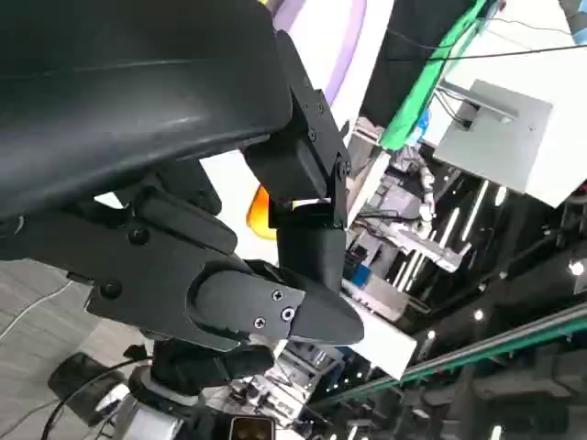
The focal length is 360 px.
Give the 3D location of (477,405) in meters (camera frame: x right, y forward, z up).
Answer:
(1.872, 3.735, -1.936)

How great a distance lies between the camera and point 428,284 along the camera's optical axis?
561.1 cm

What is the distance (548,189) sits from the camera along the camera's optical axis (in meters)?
2.368

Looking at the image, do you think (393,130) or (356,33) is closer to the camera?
(356,33)

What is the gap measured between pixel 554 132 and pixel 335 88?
224.3 cm

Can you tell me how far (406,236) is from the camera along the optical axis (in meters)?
2.749

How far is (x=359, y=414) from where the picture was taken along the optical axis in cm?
560.6

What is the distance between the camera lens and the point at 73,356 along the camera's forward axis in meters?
1.660

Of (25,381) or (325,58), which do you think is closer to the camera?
(325,58)

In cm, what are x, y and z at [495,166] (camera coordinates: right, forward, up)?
(75.1, 136.5, 21.1)

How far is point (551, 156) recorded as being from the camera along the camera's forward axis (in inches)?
86.57

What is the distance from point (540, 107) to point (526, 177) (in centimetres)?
36.2

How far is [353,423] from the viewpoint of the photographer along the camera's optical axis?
556.6 cm

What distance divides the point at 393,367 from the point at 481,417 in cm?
120.0

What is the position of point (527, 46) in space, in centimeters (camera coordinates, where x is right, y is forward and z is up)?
(116.4, 181.0, 89.3)

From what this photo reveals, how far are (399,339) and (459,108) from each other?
265.3 cm

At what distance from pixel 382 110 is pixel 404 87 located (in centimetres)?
9.9

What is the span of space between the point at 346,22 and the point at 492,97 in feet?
4.638

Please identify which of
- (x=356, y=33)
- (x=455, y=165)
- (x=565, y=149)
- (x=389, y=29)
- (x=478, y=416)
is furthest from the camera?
(x=478, y=416)

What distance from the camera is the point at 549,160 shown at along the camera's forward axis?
7.288ft

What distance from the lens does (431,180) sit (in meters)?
2.551

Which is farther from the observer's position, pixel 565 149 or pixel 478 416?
pixel 478 416

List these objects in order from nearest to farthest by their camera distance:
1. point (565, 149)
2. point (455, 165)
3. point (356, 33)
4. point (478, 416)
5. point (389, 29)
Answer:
point (356, 33) → point (389, 29) → point (455, 165) → point (565, 149) → point (478, 416)
